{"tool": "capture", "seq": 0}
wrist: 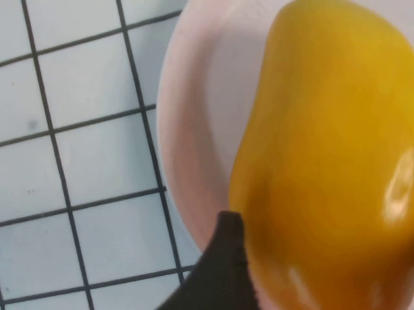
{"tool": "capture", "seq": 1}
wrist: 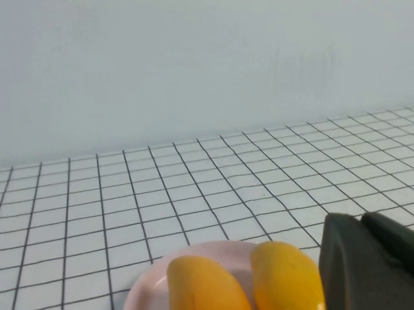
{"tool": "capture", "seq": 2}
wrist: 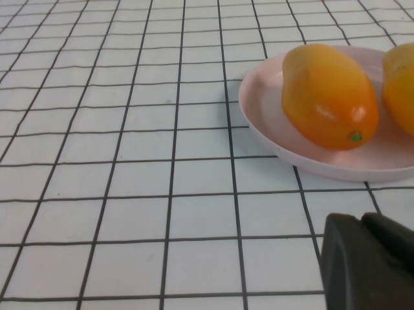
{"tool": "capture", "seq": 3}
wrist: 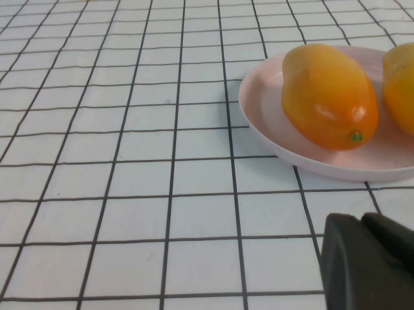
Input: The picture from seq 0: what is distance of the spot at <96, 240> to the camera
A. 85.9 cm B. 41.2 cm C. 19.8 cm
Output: C. 19.8 cm
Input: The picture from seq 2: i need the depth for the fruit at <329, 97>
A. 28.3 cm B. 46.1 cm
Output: A. 28.3 cm
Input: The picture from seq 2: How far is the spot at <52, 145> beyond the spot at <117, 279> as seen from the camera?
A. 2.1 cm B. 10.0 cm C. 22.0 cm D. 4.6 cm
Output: B. 10.0 cm
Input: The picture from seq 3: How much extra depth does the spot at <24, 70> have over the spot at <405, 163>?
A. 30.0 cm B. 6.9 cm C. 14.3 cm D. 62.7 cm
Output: C. 14.3 cm
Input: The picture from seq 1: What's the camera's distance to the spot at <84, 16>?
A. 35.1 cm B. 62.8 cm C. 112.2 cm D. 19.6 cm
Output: B. 62.8 cm
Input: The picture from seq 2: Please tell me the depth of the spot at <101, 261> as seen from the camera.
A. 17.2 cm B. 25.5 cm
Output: B. 25.5 cm
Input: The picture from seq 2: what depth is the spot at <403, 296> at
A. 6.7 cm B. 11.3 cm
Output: A. 6.7 cm
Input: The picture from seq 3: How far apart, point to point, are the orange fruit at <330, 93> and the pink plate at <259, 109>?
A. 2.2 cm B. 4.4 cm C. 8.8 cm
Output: C. 8.8 cm
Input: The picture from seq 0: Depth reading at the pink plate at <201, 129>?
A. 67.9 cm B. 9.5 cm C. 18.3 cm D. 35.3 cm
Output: C. 18.3 cm
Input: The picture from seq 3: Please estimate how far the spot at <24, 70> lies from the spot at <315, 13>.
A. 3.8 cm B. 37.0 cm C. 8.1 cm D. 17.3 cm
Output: B. 37.0 cm
